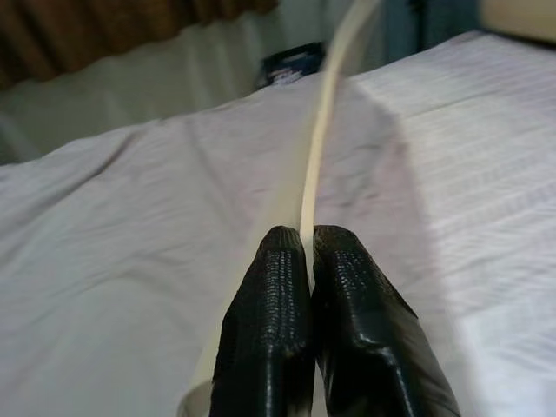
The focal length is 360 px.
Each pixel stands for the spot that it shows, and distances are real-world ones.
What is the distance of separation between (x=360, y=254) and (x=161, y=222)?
566mm

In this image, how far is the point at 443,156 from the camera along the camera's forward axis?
59.7 cm

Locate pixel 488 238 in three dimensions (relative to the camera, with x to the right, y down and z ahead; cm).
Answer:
(26.5, 3.4, 44.2)

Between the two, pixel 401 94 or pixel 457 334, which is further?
pixel 401 94

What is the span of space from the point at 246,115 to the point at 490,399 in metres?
0.746

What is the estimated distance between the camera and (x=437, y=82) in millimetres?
823

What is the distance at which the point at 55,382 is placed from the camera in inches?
15.90

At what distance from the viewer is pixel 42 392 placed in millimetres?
398

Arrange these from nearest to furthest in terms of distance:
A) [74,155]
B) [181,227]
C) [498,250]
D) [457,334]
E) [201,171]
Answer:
[457,334] < [498,250] < [181,227] < [201,171] < [74,155]

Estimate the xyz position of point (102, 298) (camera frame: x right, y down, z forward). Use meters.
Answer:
(-0.246, 0.122, 0.490)

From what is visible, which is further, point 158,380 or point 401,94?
point 401,94

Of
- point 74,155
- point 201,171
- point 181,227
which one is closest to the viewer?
point 181,227

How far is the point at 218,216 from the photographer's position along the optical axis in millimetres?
572

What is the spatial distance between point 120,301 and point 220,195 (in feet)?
0.767

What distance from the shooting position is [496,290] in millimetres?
385

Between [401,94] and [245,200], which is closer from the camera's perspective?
[245,200]

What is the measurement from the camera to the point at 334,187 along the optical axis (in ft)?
1.850

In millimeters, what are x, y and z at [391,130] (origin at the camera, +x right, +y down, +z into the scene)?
(198, -142, 619)

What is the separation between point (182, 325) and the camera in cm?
42.4

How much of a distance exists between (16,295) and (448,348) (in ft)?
1.941

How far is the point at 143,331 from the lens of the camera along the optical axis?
0.432 meters

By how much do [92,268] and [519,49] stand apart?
104.7 centimetres

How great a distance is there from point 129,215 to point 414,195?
486 millimetres
